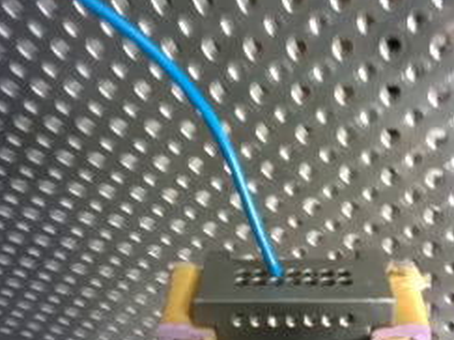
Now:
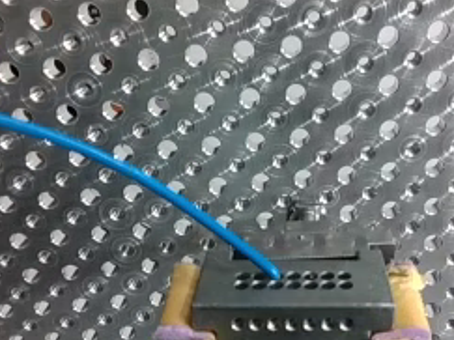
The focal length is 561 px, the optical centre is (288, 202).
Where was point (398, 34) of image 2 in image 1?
out of view
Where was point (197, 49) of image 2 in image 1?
out of view
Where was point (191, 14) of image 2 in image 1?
out of view
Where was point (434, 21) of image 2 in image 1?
out of view
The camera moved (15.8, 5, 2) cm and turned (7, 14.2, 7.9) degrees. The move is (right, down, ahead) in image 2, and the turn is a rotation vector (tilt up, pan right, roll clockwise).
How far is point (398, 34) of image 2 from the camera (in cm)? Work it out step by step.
In image 1: out of view, so can't triangulate
Estimated depth ≈ 23.4 cm
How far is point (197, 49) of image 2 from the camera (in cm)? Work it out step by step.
In image 1: out of view, so can't triangulate
Estimated depth ≈ 23.5 cm
